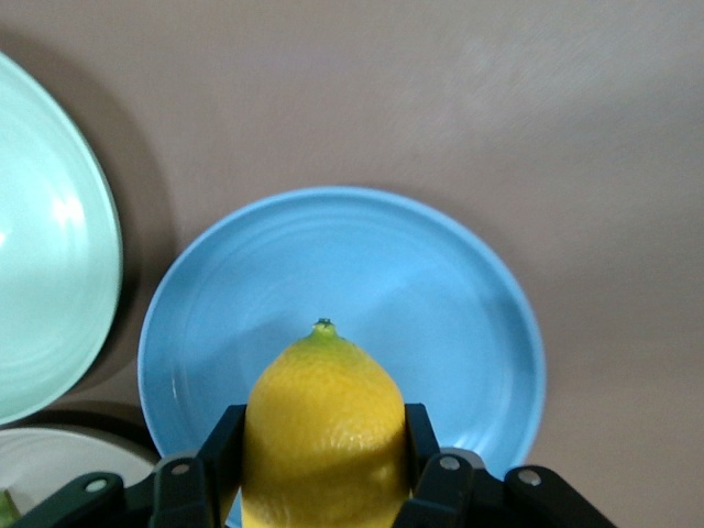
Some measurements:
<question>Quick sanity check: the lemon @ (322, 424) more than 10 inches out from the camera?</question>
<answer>no</answer>
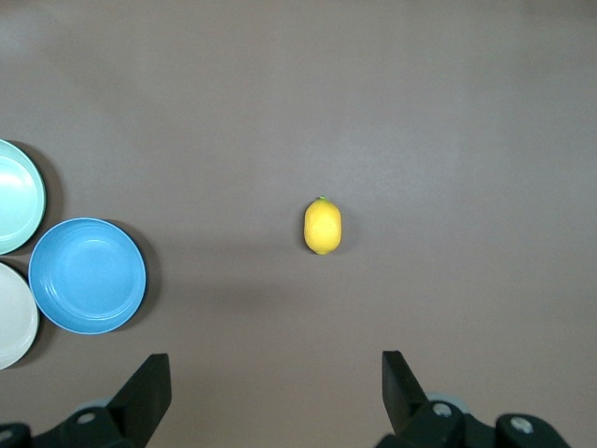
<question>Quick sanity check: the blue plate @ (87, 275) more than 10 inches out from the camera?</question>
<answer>yes</answer>
